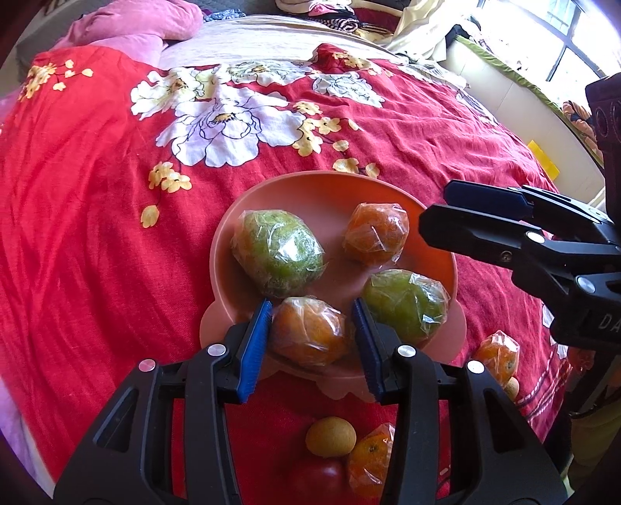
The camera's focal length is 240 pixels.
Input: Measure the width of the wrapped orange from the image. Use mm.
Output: 37
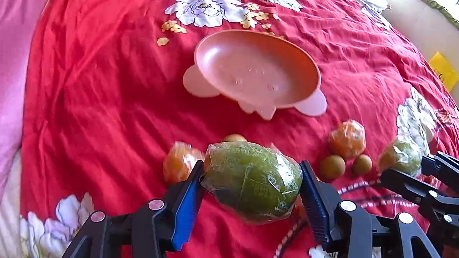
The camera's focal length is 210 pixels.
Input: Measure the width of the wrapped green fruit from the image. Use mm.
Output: 48
